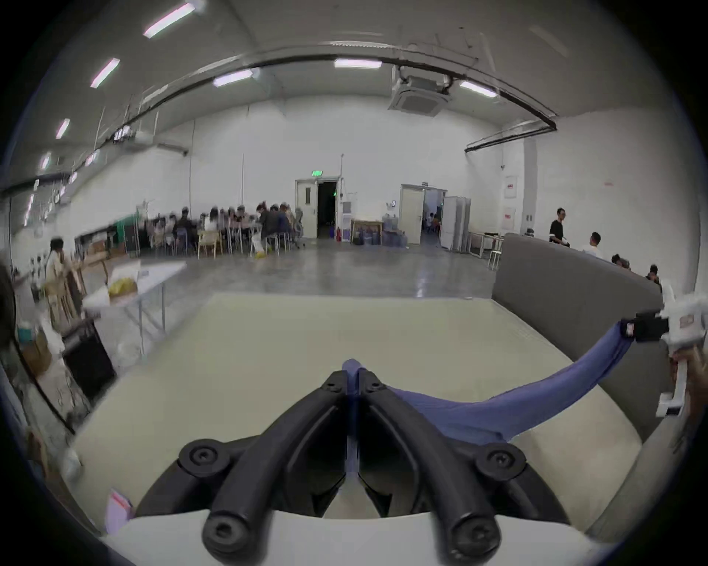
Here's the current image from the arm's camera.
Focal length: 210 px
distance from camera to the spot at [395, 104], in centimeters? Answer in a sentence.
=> In this image, the depth of the spot at [395, 104] is roughly 304 centimeters.
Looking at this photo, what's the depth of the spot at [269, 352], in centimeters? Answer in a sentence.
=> Looking through the camera, the spot at [269, 352] is about 75 centimeters away.
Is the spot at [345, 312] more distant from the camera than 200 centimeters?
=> no
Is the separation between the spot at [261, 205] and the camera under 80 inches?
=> no
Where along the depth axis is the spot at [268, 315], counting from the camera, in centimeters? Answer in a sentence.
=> The range from the camera to the spot at [268, 315] is 102 centimeters.
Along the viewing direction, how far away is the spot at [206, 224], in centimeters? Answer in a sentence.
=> The distance from the camera to the spot at [206, 224] is 407 centimeters.
